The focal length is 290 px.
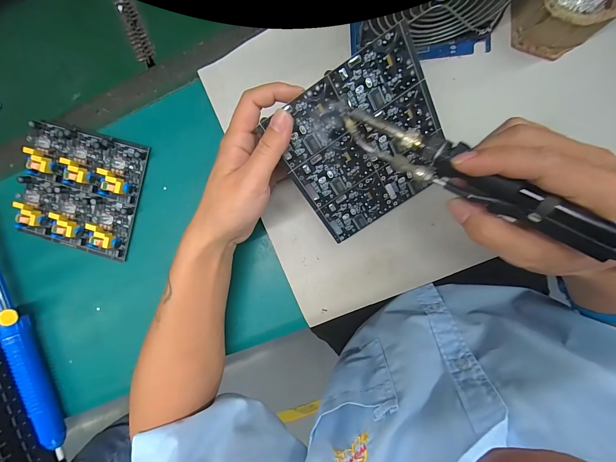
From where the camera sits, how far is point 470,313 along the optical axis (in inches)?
14.77

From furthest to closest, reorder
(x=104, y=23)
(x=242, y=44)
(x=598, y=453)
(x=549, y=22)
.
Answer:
(x=104, y=23) > (x=242, y=44) > (x=549, y=22) > (x=598, y=453)

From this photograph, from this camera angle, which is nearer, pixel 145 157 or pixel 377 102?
pixel 377 102

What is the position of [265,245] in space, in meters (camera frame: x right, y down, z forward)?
(-0.048, 0.016, 0.322)

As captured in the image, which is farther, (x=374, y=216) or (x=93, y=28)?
(x=93, y=28)

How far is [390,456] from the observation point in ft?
0.727

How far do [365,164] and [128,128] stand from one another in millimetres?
273

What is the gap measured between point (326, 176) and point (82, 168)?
282 mm

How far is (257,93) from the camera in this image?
0.229 metres

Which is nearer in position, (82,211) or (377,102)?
(377,102)

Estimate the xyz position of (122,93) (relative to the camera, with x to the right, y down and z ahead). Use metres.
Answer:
(-0.215, -0.159, 0.335)

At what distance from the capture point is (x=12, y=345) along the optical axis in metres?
0.338

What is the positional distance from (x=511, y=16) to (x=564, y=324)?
314 mm

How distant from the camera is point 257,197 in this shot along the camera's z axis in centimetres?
23.0

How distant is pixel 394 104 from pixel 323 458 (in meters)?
0.308

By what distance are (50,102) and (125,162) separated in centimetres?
13.3

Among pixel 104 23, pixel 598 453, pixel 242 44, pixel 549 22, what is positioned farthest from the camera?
pixel 104 23

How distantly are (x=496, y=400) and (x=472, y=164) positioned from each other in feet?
0.647

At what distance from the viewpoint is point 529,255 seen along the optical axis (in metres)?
0.191

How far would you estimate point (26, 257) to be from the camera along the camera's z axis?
0.353 metres

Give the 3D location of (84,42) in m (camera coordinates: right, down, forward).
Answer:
(-0.269, -0.226, 0.347)

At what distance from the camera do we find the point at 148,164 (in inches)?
13.02

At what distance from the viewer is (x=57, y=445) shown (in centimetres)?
35.0
